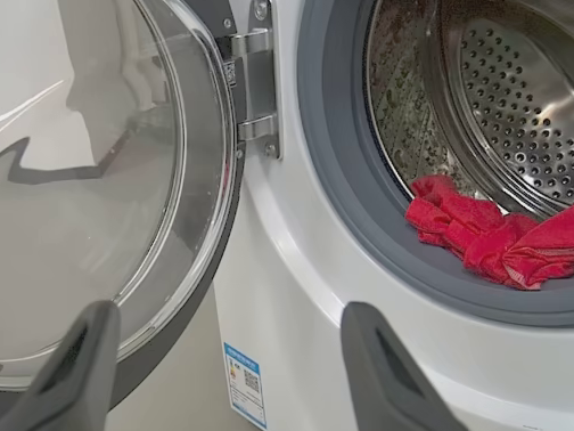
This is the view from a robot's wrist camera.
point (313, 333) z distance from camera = 55 centimetres
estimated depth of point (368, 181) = 52 centimetres
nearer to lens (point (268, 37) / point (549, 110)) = point (268, 37)
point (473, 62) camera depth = 77 centimetres
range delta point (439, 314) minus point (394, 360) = 38 centimetres
